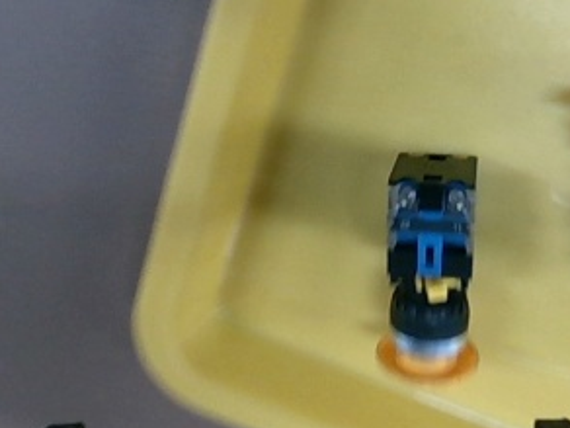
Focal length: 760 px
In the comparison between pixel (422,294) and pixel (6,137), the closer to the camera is pixel (422,294).
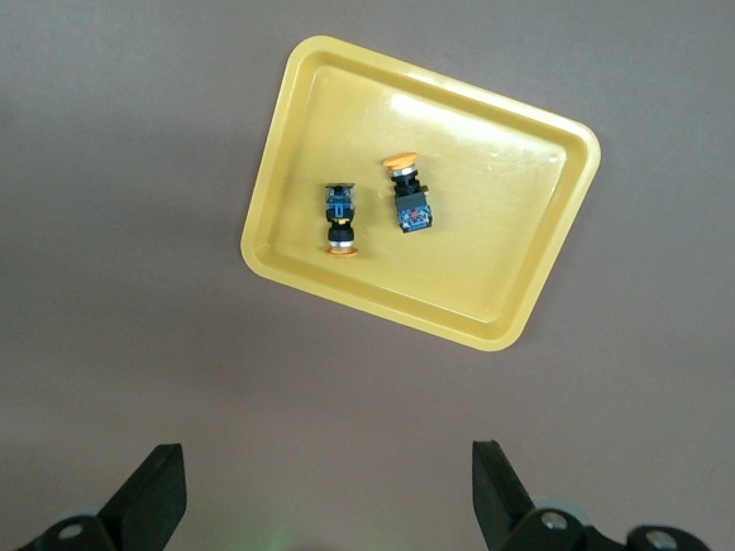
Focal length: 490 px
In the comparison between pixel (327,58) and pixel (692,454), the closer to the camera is pixel (327,58).
